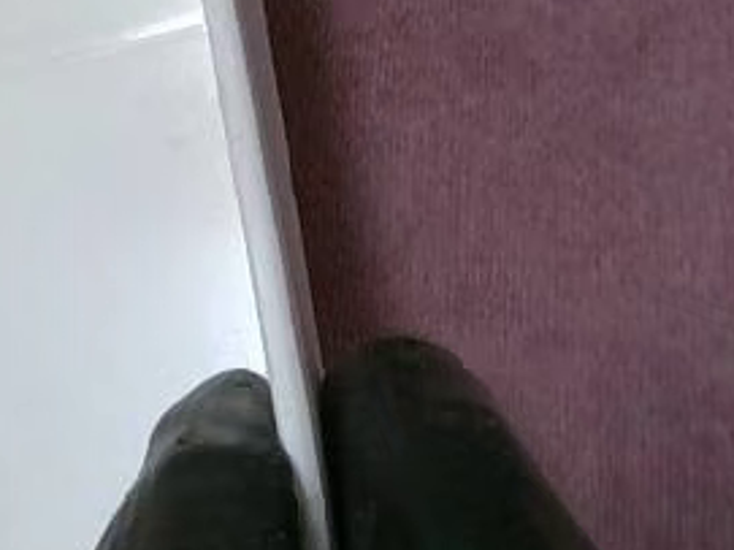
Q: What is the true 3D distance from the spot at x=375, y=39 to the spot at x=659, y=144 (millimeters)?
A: Approx. 36 millimeters.
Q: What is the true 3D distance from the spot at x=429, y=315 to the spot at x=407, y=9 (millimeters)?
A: Approx. 39 millimeters.
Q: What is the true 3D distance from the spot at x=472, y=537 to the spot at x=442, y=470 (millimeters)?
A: Approx. 7 millimeters.
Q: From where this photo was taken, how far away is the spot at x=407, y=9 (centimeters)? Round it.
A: Approx. 14 centimeters.
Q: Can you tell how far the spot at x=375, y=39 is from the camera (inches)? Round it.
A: Approx. 5 inches.
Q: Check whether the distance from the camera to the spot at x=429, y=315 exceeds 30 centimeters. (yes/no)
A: No.
